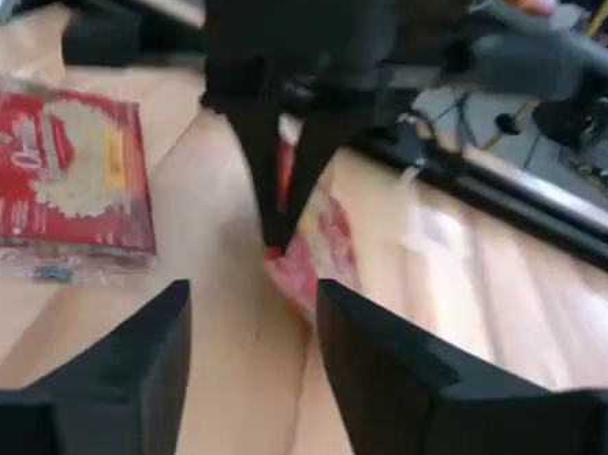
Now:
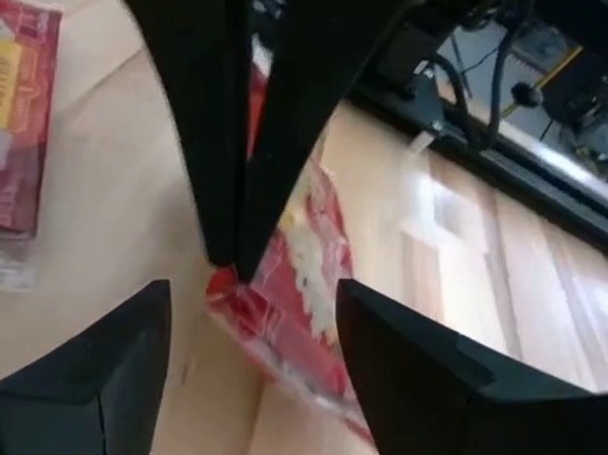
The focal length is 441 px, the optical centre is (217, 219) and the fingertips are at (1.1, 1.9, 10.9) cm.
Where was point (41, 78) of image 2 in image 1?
[136, 152]
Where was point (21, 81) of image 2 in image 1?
[126, 155]
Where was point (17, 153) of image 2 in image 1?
[135, 203]
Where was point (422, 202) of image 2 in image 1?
[413, 221]
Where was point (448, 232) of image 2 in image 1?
[435, 243]
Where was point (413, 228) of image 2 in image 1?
[406, 240]
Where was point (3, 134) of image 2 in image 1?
[125, 191]
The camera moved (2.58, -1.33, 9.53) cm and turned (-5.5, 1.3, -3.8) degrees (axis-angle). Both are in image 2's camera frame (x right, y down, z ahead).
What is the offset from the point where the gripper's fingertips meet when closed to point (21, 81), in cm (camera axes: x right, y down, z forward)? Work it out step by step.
Match in image 1: (126, 155)
Lens distortion: small
With the camera's turn undone = (126, 155) rotated by (5.5, -1.3, 3.8) degrees = (120, 104)
Parallax in x = 120 - 21 = 99 px
Pixels from centre = 120 - 217 = -97 px
Depth = (focal length * move right - pixels from centre * move ahead) / parallax = (441 * 2.58 - (-97) * 9.53) / 99 = (1137.78 - (-924.41)) / 99 = 2062.19 / 99 = 20.8 cm
Right of the camera = (x - centre x) * depth / focal length = (21 - 217) * 20.8 / 441 = -9.2 cm
Down from the camera = (y - centre y) * depth / focal length = (81 - 219) * 20.8 / 441 = -6.5 cm
From the fingertips = (right, down, depth) - fingertips = (-9.2, -6.5, 20.8) - (1.1, 1.9, 10.9) = (-10.3, -8.4, 9.9) cm
Would closing now pinch that exact spot? no
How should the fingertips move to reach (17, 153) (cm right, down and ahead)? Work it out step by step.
Match in image 1: (135, 203)
Lens distortion: small
With the camera's turn undone = (135, 203) rotated by (5.5, -1.3, 3.8) degrees = (127, 154)
Parallax in x = 127 - 17 = 110 px
Pixels from centre = 127 - 217 = -90 px
Depth = (focal length * move right - pixels from centre * move ahead) / parallax = (441 * 2.58 - (-90) * 9.53) / 110 = (1137.78 - (-857.7)) / 110 = 1995.48 / 110 = 18.1 cm
Right of the camera = (x - centre x) * depth / focal length = (17 - 217) * 18.1 / 441 = -8.2 cm
Down from the camera = (y - centre y) * depth / focal length = (153 - 219) * 18.1 / 441 = -2.7 cm
From the fingertips = (right, down, depth) - fingertips = (-8.2, -2.7, 18.1) - (1.1, 1.9, 10.9) = (-9.3, -4.6, 7.2) cm
Would closing now pinch that exact spot? no
